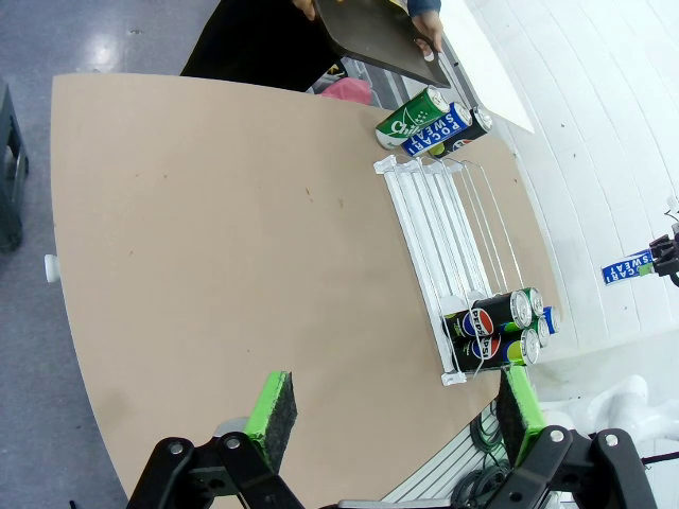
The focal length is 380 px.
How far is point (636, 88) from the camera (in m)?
1.342
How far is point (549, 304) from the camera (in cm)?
98.4
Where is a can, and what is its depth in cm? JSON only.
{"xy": [428, 106], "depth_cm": 55.1}
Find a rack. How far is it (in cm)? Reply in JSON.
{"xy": [437, 193], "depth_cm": 70.7}
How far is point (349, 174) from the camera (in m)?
0.569
